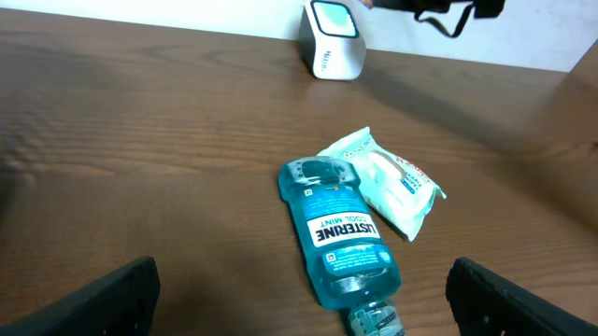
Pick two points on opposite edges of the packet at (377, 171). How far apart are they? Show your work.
Real size ≈ 12.4 cm
Opposite edges: (340, 139), (425, 214)
Apparent size = √((425 − 340)² + (214 − 139)²) = 113 px
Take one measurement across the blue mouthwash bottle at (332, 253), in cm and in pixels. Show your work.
Real size ≈ 6.3 cm
Opposite edges: (306, 264), (379, 235)
Apparent size = √((379 − 306)² + (264 − 235)²) = 79 px
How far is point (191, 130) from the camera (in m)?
0.338
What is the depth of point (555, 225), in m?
0.352
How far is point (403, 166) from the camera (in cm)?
30.5
